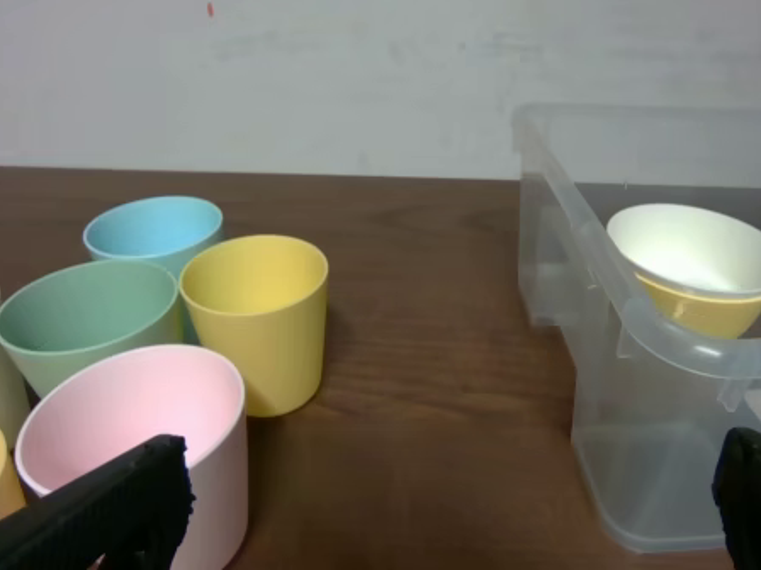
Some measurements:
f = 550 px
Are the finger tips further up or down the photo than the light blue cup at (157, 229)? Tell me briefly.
The finger tips are further down in the photo.
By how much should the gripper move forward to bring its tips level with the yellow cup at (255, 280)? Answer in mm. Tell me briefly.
Close to 224 mm.
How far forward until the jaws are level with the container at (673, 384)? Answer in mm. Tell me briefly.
80 mm in the pointing direction.
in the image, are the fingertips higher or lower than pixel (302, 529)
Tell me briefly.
In the image, the fingertips appear higher than pixel (302, 529).
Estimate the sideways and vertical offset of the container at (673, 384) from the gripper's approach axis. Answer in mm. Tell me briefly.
You'd move 80 mm right and 47 mm down.
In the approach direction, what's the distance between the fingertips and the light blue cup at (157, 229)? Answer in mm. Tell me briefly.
261 mm from the fingertips.
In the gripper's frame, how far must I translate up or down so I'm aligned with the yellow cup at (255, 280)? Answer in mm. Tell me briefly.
You'd move 82 mm down.
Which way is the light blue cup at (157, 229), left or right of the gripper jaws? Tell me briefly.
Left for the light blue cup at (157, 229).
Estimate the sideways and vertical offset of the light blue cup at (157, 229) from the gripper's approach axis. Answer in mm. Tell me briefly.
It's 186 mm left and 64 mm down.
